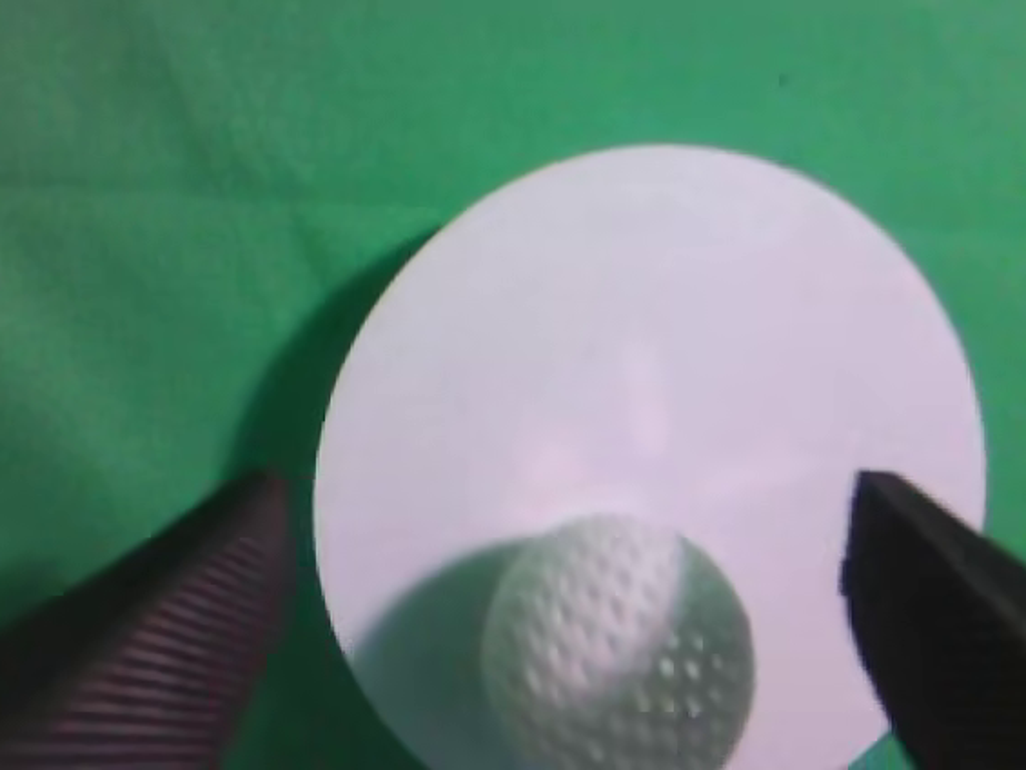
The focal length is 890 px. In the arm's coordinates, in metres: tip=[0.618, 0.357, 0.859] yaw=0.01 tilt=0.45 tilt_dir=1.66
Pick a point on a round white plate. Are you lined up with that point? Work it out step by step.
Round white plate: at (667, 355)
Going straight down, the gripper lands at: (580, 493)
Offset right in the image ≈ 0.016 m
Offset up in the image ≈ 0.026 m
Image right, in the arm's axes = (cos(yaw), sin(yaw)) = (cos(0.01), sin(0.01)) = (1.000, 0.010)
Image up, in the arm's axes = (-sin(yaw), cos(yaw)) = (-0.010, 1.000)
Move = offset right · image right + offset up · image up = 0.016 · (1.000, 0.010) + 0.026 · (-0.010, 1.000) = (0.016, 0.026) m
Goal = tip + move = (0.618, 0.357) + (0.016, 0.026) = (0.634, 0.383) m
Length of the move = √(0.016² + 0.026²) = 0.031 m
Lined up (within 0.02 m)? 0.031 ≥ 0.02, so no
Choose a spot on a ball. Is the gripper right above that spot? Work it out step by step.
Ball: at (618, 647)
Going straight down, the gripper lands at: (580, 493)
Offset right in the image ≈ 0.006 m
Offset up in the image ≈ -0.015 m
Image right, in the arm's axes = (cos(yaw), sin(yaw)) = (cos(0.01), sin(0.01)) = (1.000, 0.010)
Image up, in the arm's axes = (-sin(yaw), cos(yaw)) = (-0.010, 1.000)
Move = offset right · image right + offset up · image up = 0.006 · (1.000, 0.010) + (-0.015) · (-0.010, 1.000) = (0.006, -0.015) m
Goal = tip + move = (0.618, 0.357) + (0.006, -0.015) = (0.624, 0.342) m
Length of the move = √(0.006² + (-0.015)²) = 0.016 m
Lined up (within 0.02 m)? 0.016 < 0.02, so yes
